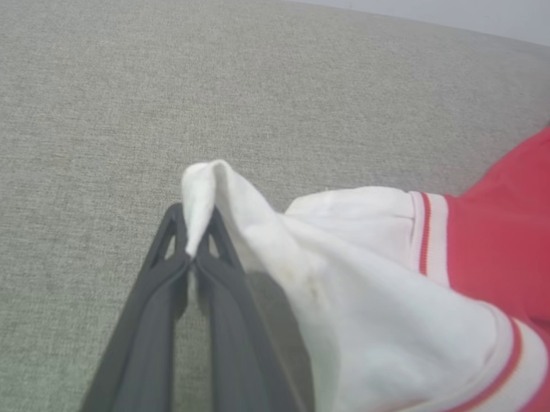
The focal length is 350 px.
Tell me the distance from the camera to the surface at (96,303). Tell me briefly.

About 12.7 centimeters.

Is the surface at (108,201) more distant from the camera than 7 centimeters? (Y/N)

Y.

Tell me the distance from the camera to the surface at (99,304). Answer in a sentence.

It's about 12.7 centimeters away.

